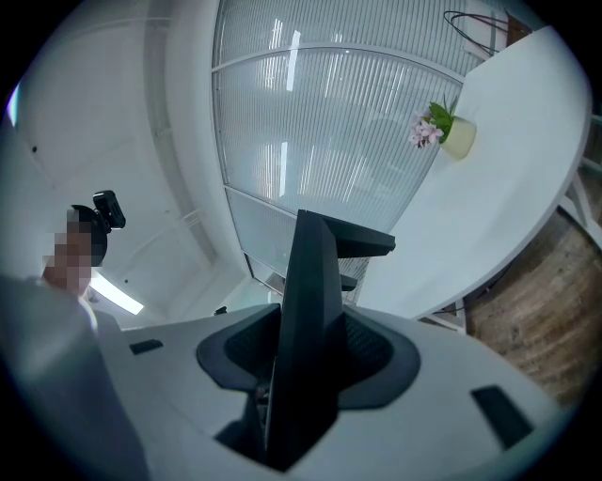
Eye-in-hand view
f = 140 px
Give the depth of the surface at (329, 154) relative to the camera. Use mm.
712 mm.
From the camera, how far is the surface at (365, 290) in mm?
737 mm.
What's nearer the camera in this picture, the surface at (386, 241) or the surface at (272, 170)?
The surface at (386, 241).
Say how much deeper the surface at (187, 192) sits than the surface at (370, 286). Use mm.
1203 mm.
The surface at (365, 290) and the surface at (388, 148): distance in mm?
748 mm.
Estimate how far the surface at (187, 192) lies from the surface at (272, 170) in the physical scene. Use mm.
1932 mm.
Estimate how far from the lens the surface at (388, 148) is. Use mm.
552 mm.
